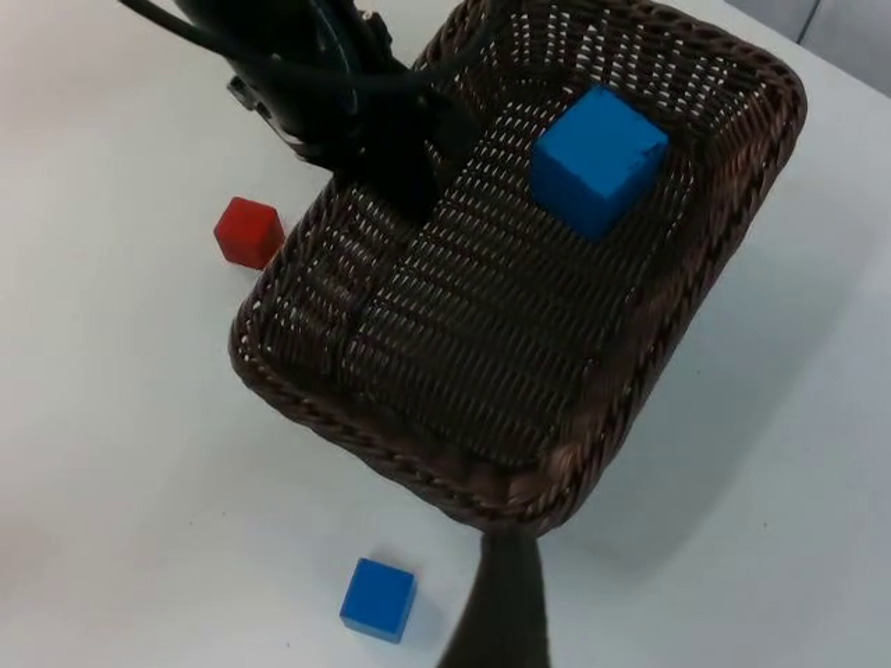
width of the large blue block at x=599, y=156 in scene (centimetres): 7.3
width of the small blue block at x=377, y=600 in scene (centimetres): 3.2
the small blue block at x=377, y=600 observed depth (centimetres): 40.4
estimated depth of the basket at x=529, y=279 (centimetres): 49.4
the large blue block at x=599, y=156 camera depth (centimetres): 46.5
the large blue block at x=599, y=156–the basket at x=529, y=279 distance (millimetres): 79
